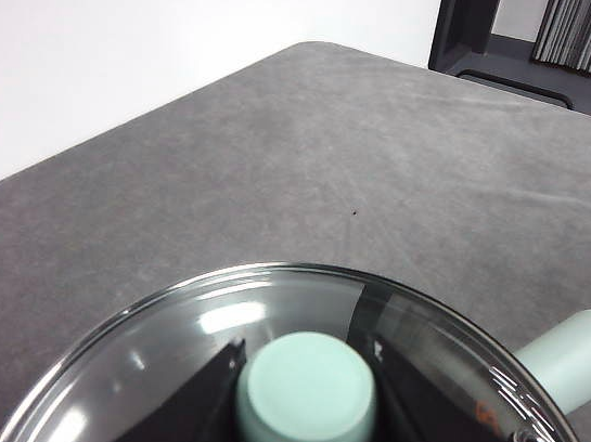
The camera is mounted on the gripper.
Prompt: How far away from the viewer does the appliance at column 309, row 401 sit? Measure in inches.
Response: 3.6

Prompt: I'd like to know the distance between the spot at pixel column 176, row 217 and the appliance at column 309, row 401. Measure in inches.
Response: 14.3

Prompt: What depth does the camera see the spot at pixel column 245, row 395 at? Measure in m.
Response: 0.093

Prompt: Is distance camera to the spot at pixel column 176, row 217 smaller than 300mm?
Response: nope

